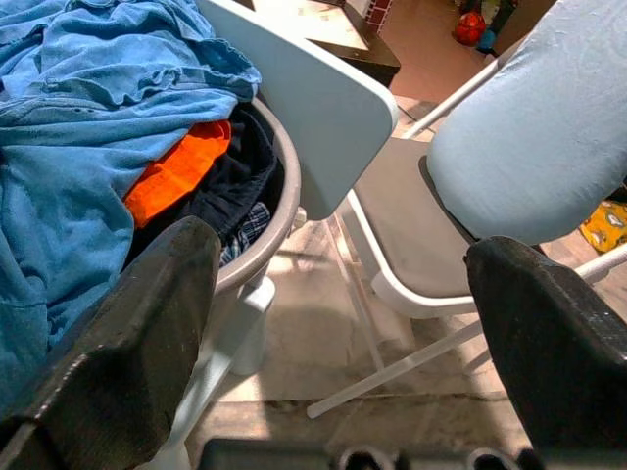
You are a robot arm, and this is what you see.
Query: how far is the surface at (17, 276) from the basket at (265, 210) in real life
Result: Roughly 7.2 in.
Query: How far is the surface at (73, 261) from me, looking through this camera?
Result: Somewhere near 8.2 in.
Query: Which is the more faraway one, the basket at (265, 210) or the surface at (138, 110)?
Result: The basket at (265, 210) sits farther back.
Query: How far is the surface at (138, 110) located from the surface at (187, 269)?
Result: Straight line: 9.2 in.
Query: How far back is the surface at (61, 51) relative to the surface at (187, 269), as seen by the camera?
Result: Depth difference is 7.3 in.
